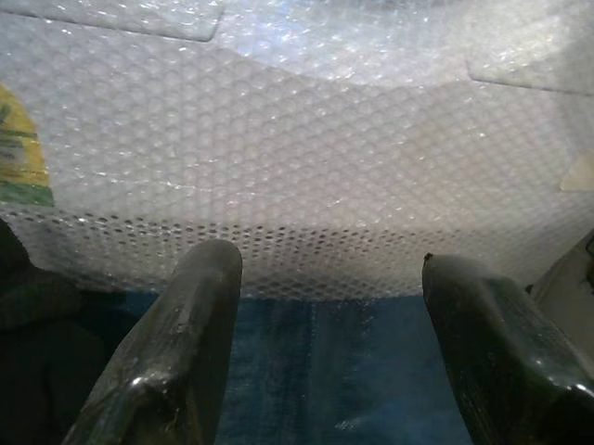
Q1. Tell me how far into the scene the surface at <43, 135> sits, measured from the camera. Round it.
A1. 19 cm.

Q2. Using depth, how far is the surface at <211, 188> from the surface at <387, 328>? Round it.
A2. 20 cm.

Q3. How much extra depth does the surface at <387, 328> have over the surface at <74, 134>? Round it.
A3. 13 cm.

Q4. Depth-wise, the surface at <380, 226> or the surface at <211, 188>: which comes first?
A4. The surface at <211, 188>.

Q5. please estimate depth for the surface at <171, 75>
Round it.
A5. 18 cm.

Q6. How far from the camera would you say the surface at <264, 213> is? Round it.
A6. 23 cm.

